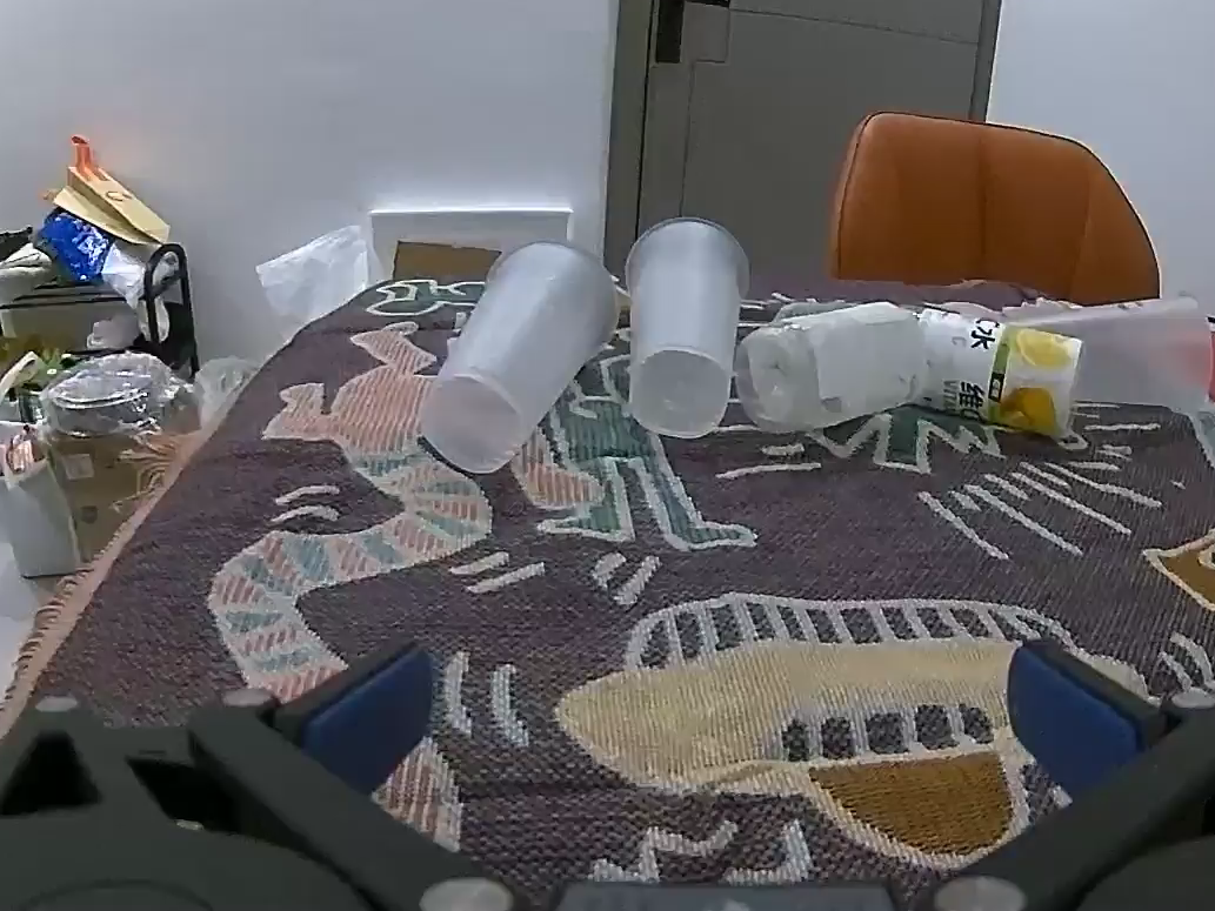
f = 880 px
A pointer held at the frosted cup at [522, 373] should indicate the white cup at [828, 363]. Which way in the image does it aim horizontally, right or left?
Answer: Right
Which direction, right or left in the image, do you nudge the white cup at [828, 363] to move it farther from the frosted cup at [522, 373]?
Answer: Right
